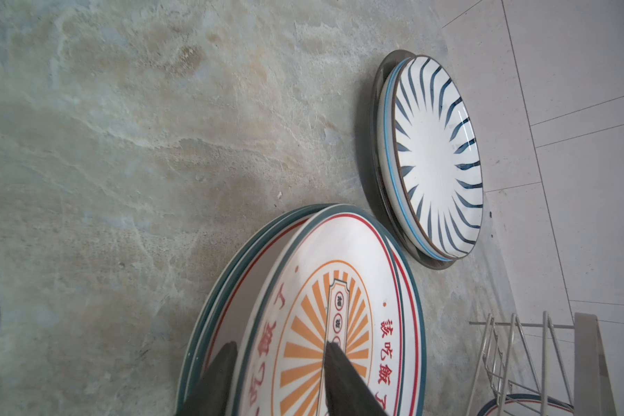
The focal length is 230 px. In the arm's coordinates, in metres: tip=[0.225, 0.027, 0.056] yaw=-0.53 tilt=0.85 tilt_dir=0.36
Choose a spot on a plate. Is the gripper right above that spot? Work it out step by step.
Plate: at (330, 295)
Going straight down, the gripper lands at: (260, 338)
Gap right in the image ~ 0.058 m
Gap up in the image ~ 0.012 m
Image right, in the arm's axes = (cos(yaw), sin(yaw)) = (cos(-0.53), sin(-0.53)) = (0.863, -0.506)
Image up, in the arm's axes = (-sin(yaw), cos(yaw)) = (0.506, 0.863)
Move = gap right * image right + gap up * image up = 0.058 * (0.863, -0.506) + 0.012 * (0.506, 0.863) = (0.056, -0.019) m
Target = tip + move = (0.225, 0.027) + (0.056, -0.019) = (0.281, 0.008) m
Length of the move = sqrt(0.056**2 + (-0.019)**2) = 0.059 m
Lined up (within 0.02 m)? 0.059 >= 0.02, so no
